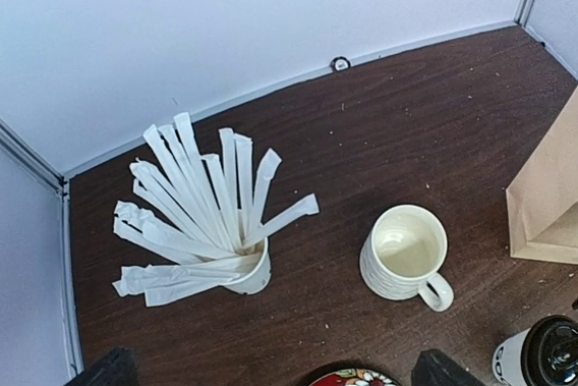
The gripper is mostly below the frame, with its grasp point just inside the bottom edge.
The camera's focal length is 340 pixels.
The paper bag at [546, 195] lies roughly 404 millimeters from the fingertips.
For the fingertips to be even with the cup at [404, 246], the arm must advance 300 millimeters.
Centering the tool tip on the cup at [404, 246] calls for a sideways translation of 170 millimeters to the right.
